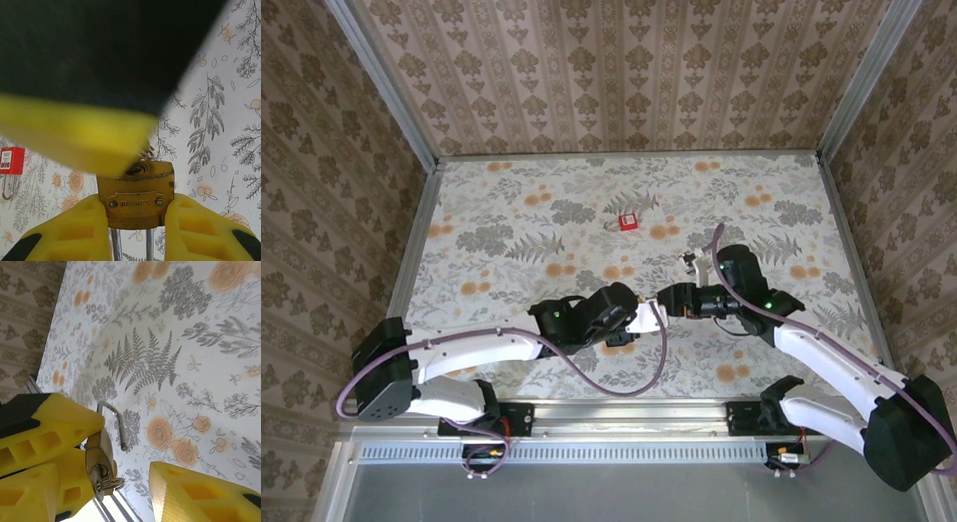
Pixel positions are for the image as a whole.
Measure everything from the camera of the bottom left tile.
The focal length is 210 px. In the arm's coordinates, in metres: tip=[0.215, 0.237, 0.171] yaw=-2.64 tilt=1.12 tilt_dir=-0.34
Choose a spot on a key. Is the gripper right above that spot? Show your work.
Key: at (101, 476)
Going straight down, the gripper lands at: (252, 460)
Error right in the picture ~ -0.012 m
Error up in the picture ~ -0.004 m
Picture right, in the arm's axes = (cos(yaw), sin(yaw)) = (cos(-2.64), sin(-2.64)) = (-0.877, -0.481)
Picture up, in the arm's axes = (-sin(yaw), cos(yaw)) = (0.481, -0.877)
Move = error right * picture right + error up * picture up = -0.012 * (-0.877, -0.481) + (-0.004) * (0.481, -0.877) = (0.009, 0.009) m
Target = tip + move = (0.215, 0.237) + (0.009, 0.009) = (0.224, 0.246) m
Length of the move = sqrt(0.009**2 + 0.009**2) = 0.013 m
Lined up (within 0.02 m)? 0.013 < 0.02, so yes
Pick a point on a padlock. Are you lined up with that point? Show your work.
Padlock: at (99, 448)
Going straight down, the gripper lands at: (252, 460)
Error right in the picture ~ -0.007 m
Error up in the picture ~ 0.010 m
Picture right, in the arm's axes = (cos(yaw), sin(yaw)) = (cos(-2.64), sin(-2.64)) = (-0.877, -0.481)
Picture up, in the arm's axes = (-sin(yaw), cos(yaw)) = (0.481, -0.877)
Move = error right * picture right + error up * picture up = -0.007 * (-0.877, -0.481) + 0.010 * (0.481, -0.877) = (0.011, -0.005) m
Target = tip + move = (0.215, 0.237) + (0.011, -0.005) = (0.226, 0.232) m
Length of the move = sqrt(0.011**2 + (-0.005)**2) = 0.012 m
Lined up (within 0.02 m)? 0.012 < 0.02, so yes
